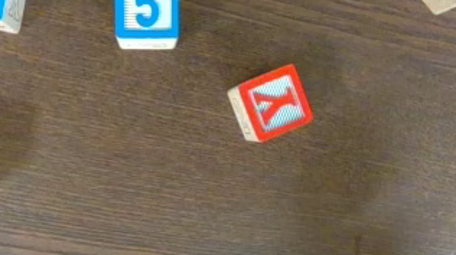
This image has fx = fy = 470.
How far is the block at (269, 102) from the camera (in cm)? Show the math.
Real span ≈ 3.1 cm
Edge pixels: (259, 75), (282, 134)
Span in the image = √((282 - 259)² + (134 - 75)²) = 63 px
Distance from the camera = focal length × real span / span in the image = 470 × 3.1 / 63 = 23.1 cm
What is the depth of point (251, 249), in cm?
26.7
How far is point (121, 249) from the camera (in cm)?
26.2
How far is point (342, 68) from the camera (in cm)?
25.9
